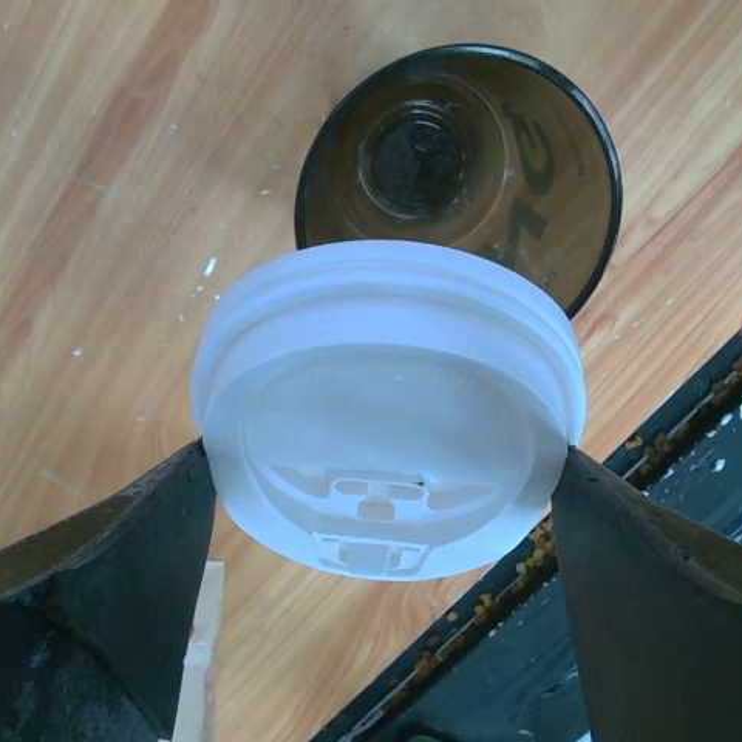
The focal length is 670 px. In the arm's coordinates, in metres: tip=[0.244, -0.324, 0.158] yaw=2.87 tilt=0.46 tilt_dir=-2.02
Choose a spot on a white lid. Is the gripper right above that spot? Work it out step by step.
White lid: pixel (387, 390)
Spot straight below the gripper: (386, 455)
Error right in the image ≈ -0.002 m
Error up in the image ≈ 0.024 m
Image right, in the arm's axes = (cos(yaw), sin(yaw)) = (cos(2.87), sin(2.87)) = (-0.963, 0.268)
Image up, in the arm's axes = (-sin(yaw), cos(yaw)) = (-0.268, -0.963)
Move = error right × image right + error up × image up = -0.002 × (-0.963, 0.268) + 0.024 × (-0.268, -0.963) = (-0.005, -0.024) m
Target = tip + move = (0.244, -0.324) + (-0.005, -0.024) = (0.239, -0.348) m
Distance to move = √((-0.005)² + (-0.024)²) = 0.025 m
Lined up (within 0.02 m)? 0.025 ≥ 0.02, so no
